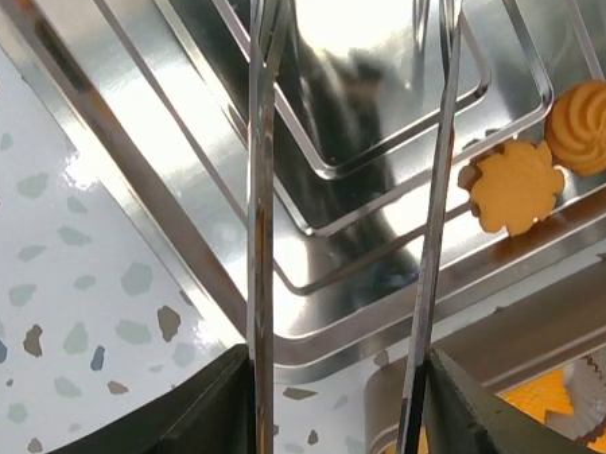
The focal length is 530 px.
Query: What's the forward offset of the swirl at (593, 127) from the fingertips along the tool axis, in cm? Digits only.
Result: 11.5
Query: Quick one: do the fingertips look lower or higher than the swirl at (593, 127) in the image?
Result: lower
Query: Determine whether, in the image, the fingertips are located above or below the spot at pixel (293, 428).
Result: above
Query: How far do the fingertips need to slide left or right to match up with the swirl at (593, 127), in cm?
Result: right by 10.7
